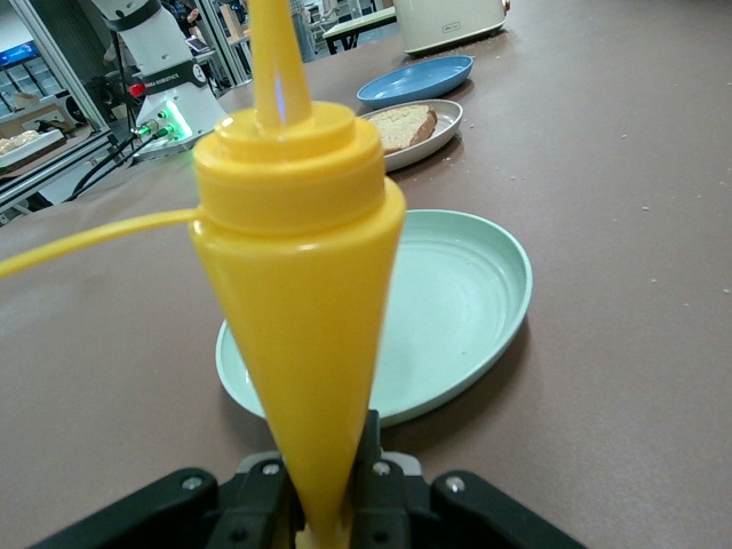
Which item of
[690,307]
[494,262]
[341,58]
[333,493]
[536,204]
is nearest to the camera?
[333,493]

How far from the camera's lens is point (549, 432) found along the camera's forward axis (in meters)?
0.195

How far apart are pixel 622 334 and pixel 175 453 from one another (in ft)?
0.824

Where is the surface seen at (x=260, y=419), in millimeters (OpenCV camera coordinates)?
(-62, 82, 252)

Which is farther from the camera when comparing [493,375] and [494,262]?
[494,262]

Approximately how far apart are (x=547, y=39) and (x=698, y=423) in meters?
0.801

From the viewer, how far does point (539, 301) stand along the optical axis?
0.264 metres

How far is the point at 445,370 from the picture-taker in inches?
9.10

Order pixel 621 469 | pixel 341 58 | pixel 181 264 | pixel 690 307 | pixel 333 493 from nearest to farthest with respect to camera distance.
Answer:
1. pixel 333 493
2. pixel 621 469
3. pixel 690 307
4. pixel 181 264
5. pixel 341 58

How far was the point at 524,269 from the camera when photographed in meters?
0.253

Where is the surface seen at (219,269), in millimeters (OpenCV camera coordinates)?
(-27, -1, 79)

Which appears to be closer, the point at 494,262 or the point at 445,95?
the point at 494,262

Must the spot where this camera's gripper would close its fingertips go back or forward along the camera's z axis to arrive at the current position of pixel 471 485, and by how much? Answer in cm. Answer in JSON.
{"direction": "back", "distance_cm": 5.6}

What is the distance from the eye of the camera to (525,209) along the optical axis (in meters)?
0.352

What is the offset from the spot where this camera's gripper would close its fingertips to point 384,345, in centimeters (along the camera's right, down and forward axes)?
(2.0, -1.9, 9.8)

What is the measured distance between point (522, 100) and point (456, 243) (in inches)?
13.73

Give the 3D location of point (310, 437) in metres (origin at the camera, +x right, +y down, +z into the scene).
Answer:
(-0.013, 0.037, 0.101)

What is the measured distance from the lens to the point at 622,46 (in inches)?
24.71

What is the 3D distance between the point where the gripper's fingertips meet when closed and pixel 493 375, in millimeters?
99

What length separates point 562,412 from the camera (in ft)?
0.658

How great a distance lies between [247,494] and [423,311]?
18.5 cm

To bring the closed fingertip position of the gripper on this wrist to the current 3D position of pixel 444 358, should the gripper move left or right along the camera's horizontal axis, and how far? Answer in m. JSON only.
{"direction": "right", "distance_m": 0.052}

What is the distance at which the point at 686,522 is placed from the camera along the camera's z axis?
0.154m

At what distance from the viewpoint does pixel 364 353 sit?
93 millimetres

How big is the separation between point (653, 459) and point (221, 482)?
0.647ft

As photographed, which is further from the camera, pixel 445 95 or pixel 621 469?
pixel 445 95

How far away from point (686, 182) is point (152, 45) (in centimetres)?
95.8
